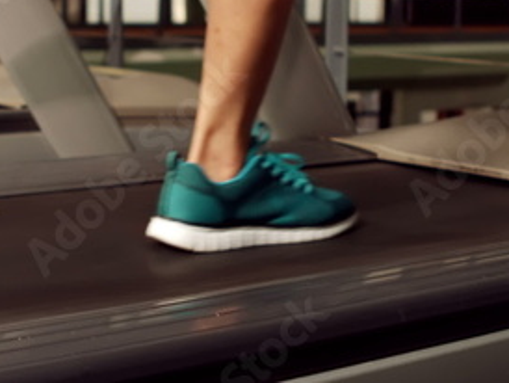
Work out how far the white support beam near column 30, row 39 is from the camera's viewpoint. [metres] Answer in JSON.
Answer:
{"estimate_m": 3.15}
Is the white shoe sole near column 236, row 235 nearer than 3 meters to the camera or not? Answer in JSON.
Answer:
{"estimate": true}
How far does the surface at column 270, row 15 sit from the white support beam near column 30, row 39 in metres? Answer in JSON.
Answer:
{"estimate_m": 1.32}
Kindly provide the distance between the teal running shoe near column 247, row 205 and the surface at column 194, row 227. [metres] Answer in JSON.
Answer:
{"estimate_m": 0.07}
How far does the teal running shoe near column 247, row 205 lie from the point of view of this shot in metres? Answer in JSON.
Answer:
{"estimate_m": 1.96}
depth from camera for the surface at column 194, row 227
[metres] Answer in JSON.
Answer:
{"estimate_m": 1.94}
